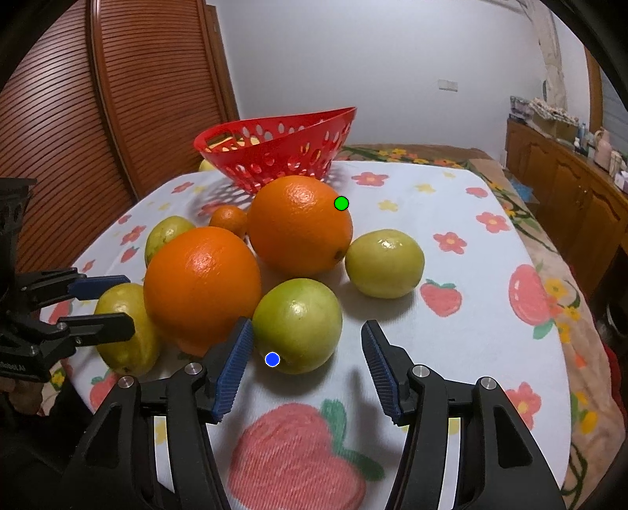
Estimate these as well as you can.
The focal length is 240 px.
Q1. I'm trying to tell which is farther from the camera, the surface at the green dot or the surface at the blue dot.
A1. surface at the green dot

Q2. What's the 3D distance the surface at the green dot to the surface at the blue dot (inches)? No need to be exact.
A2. 4

